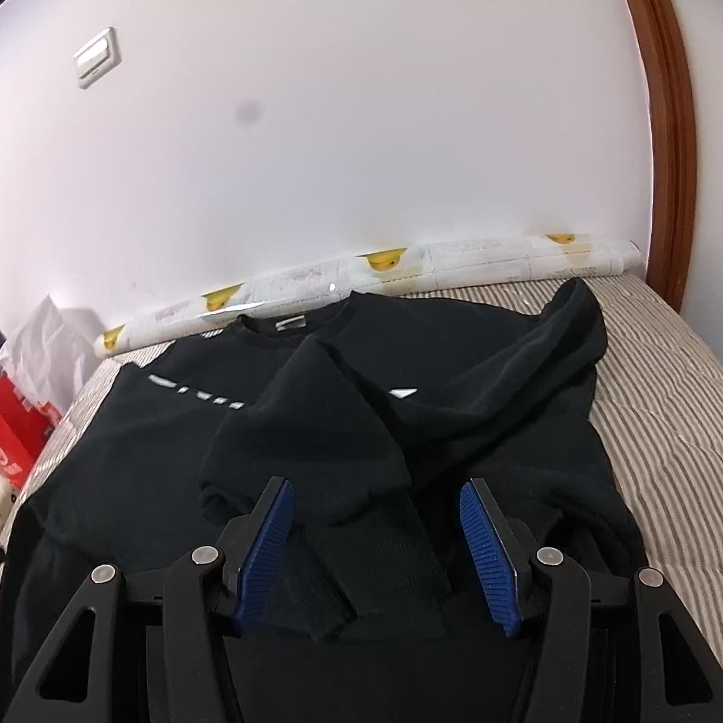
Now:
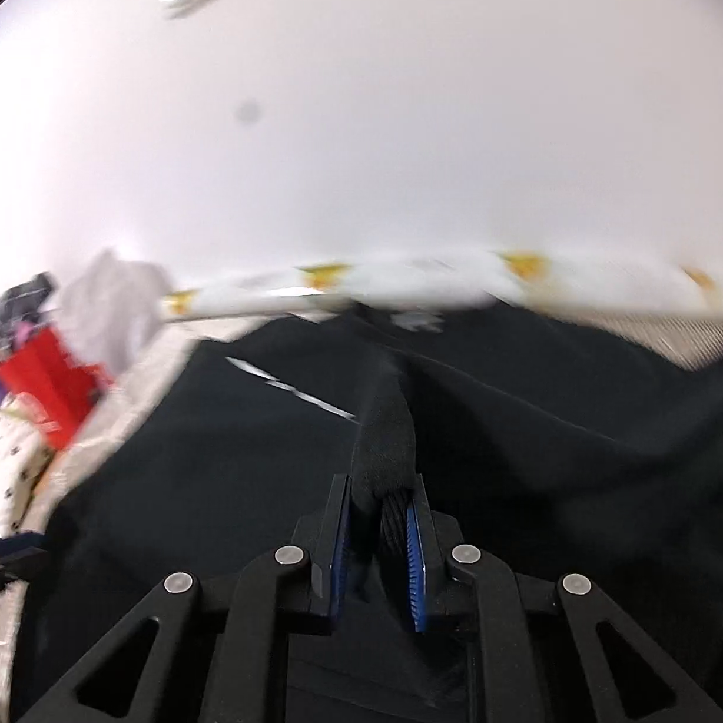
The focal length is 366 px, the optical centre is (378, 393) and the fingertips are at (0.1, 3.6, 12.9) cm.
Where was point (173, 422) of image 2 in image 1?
[105, 432]
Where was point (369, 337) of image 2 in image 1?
[254, 342]
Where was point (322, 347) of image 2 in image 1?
[218, 355]
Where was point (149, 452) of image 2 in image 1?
[88, 458]
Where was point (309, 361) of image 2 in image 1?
[209, 369]
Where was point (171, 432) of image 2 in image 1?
[106, 444]
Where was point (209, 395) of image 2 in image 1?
[132, 407]
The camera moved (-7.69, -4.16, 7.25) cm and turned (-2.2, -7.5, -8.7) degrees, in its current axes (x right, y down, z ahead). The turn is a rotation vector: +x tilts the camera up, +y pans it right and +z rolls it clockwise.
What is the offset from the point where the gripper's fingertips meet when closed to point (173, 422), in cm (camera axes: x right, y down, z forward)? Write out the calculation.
Match in image 1: (105, 432)
Lens distortion: too large to triangulate
Depth by eye ≈ 30.9 cm
Right of the camera ≈ -19.5 cm
Down from the camera ≈ 2.8 cm
Offset = (right, down, depth) − fingertips = (-19.5, 2.8, 30.9) − (0.1, 3.6, 12.9) = (-19.6, -0.8, 18.0) cm
Would closing now pinch that exact spot? no
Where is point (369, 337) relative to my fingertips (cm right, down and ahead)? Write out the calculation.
Match in image 1: (254, 342)
Lens distortion: too large to triangulate
Depth by eye ≈ 36.4 cm
Right of the camera = (x − centre x) × depth ÷ focal length = (369 − 378) × 36.4 ÷ 366 = -0.9 cm
Down from the camera = (y − centre y) × depth ÷ focal length = (337 − 393) × 36.4 ÷ 366 = -5.6 cm
Offset = (right, down, depth) − fingertips = (-0.9, -5.6, 36.4) − (0.1, 3.6, 12.9) = (-1.0, -9.2, 23.5) cm
Would closing now pinch that exact spot? no
